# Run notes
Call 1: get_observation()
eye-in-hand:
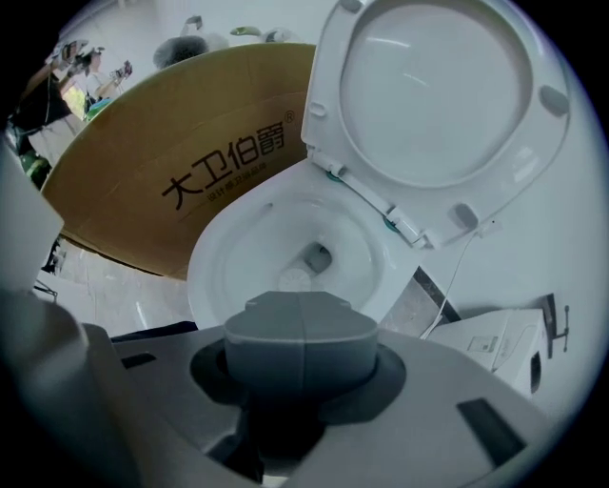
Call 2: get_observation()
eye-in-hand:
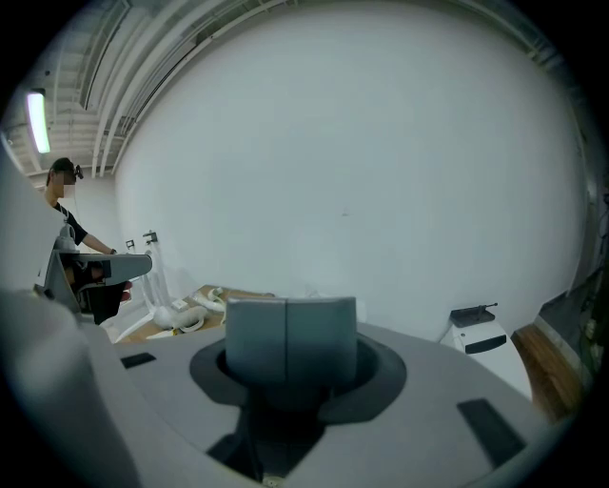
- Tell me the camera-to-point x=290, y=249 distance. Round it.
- roughly 65 cm
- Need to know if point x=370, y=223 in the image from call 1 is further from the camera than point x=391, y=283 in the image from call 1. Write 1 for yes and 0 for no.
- 1
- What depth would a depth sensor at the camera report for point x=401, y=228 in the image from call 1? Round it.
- roughly 24 cm
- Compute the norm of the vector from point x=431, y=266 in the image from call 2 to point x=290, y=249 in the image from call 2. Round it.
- roughly 62 cm
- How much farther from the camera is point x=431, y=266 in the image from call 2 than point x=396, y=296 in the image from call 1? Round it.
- 26 cm
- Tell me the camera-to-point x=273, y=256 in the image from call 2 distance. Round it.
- roughly 68 cm
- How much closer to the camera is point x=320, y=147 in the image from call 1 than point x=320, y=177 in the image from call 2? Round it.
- 26 cm
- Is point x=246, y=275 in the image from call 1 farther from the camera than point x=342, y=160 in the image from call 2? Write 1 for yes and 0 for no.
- 0
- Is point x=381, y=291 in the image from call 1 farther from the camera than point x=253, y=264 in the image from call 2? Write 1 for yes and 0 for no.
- 0
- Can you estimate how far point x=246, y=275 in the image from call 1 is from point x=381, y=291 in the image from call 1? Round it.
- roughly 30 cm
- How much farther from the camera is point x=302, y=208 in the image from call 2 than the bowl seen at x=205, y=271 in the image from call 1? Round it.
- 34 cm
